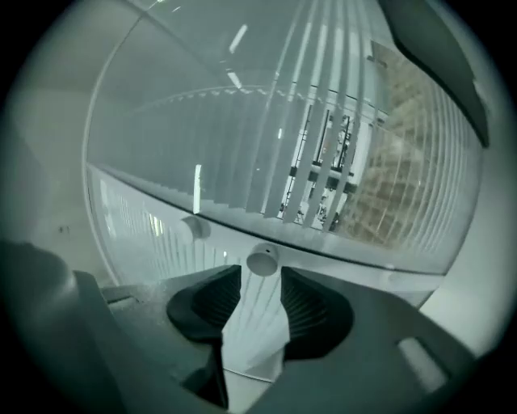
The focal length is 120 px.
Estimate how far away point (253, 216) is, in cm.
14.5
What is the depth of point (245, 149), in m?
0.13
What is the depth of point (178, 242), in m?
0.21
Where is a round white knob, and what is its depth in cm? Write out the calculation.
Pixel: (263, 260)
Edge pixels: (246, 260), (278, 260)
Size in the image = 278 − 246 = 32 px
Physical size ≈ 2.9 cm
Distance = focal length × physical size / size in the image = 120 × 2.9 / 32 = 10.9 cm
